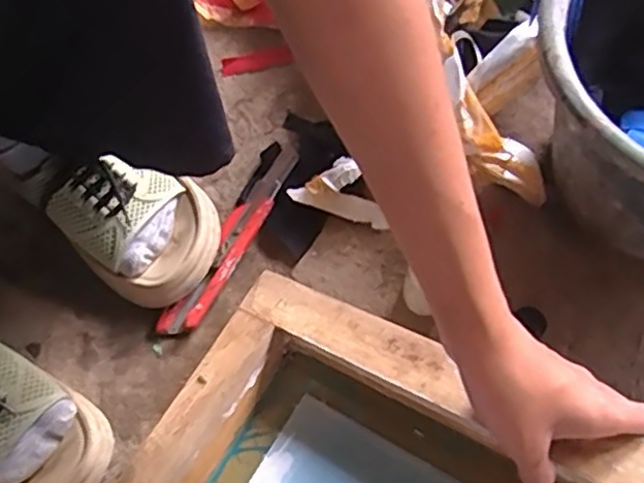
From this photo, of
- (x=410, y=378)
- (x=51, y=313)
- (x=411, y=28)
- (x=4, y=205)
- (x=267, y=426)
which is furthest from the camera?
(x=4, y=205)

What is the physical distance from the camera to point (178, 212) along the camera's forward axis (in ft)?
1.717

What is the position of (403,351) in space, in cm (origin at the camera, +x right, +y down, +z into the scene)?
(5.0, 6.8, 42.0)

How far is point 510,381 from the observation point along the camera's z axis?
0.313 m

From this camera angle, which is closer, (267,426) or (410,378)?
(410,378)

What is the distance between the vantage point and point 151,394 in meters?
0.493

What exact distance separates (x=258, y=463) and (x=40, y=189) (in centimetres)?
25.7

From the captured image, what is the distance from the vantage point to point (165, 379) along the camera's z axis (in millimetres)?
499

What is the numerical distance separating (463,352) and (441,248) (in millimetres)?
55

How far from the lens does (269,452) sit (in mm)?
451

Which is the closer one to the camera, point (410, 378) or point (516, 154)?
point (410, 378)

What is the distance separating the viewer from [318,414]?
0.454 m

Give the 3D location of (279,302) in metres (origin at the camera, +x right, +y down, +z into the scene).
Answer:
(-0.030, 0.043, 0.471)

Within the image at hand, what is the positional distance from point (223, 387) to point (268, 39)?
0.334 m

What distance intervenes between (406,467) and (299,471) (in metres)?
0.071

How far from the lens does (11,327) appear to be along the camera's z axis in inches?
20.02

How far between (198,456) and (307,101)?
316mm

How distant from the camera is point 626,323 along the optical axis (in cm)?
51.3

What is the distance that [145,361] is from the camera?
506 millimetres

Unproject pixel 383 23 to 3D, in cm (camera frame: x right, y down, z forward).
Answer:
(2.3, -8.3, 25.7)

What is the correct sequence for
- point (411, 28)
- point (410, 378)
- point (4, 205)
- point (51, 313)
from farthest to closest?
point (4, 205), point (51, 313), point (410, 378), point (411, 28)

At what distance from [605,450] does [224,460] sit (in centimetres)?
24.2

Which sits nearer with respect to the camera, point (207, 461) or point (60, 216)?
point (207, 461)
